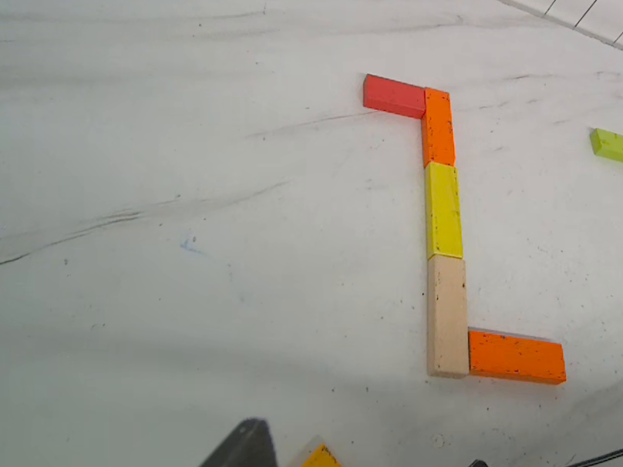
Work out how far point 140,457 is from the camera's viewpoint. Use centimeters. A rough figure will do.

Maybe 35 centimeters.

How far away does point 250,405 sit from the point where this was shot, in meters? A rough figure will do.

Depth: 0.37 meters.

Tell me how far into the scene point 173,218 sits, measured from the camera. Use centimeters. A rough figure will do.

It's 41 centimeters away.

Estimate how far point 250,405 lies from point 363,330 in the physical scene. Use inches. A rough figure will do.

Close to 3 inches.

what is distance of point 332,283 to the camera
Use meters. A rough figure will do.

I'd estimate 0.42 meters.

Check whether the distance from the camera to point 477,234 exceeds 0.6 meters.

No

